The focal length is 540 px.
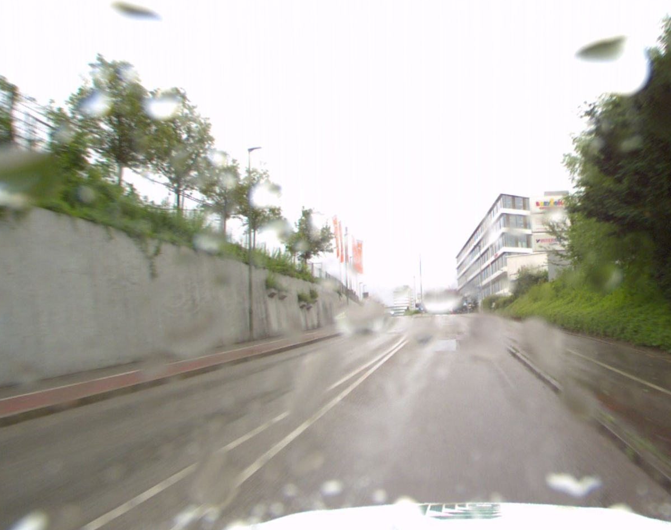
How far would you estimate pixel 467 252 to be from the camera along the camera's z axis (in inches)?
2454

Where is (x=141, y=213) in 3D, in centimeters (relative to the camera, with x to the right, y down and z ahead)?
(-613, -162, 1984)

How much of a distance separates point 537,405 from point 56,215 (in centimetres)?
1193

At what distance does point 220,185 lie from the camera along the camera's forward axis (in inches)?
959

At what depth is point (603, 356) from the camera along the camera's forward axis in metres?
11.0

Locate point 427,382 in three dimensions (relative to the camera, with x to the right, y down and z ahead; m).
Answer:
(1.80, 2.23, 10.13)

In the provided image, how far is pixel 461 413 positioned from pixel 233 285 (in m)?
17.1

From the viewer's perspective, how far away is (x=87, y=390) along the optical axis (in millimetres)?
12056

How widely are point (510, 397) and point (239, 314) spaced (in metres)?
16.5

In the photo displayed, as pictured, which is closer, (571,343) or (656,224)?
(656,224)

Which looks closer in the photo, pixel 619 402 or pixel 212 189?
pixel 619 402

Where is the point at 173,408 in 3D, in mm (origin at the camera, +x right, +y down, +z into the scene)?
(-2749, 2539, 10301)

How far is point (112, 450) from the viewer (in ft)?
22.8

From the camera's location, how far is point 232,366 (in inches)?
581

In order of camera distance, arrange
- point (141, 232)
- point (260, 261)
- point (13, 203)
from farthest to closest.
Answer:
point (260, 261), point (141, 232), point (13, 203)

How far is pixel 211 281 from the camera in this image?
70.2ft

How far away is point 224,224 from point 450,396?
21938 millimetres

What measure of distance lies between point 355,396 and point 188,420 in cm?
255

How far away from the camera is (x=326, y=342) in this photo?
2390 cm

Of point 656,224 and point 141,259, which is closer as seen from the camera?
point 656,224

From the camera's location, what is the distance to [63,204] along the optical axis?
16103 mm

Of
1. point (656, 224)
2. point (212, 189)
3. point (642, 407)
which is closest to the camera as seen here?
point (642, 407)

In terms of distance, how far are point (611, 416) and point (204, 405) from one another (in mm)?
6600
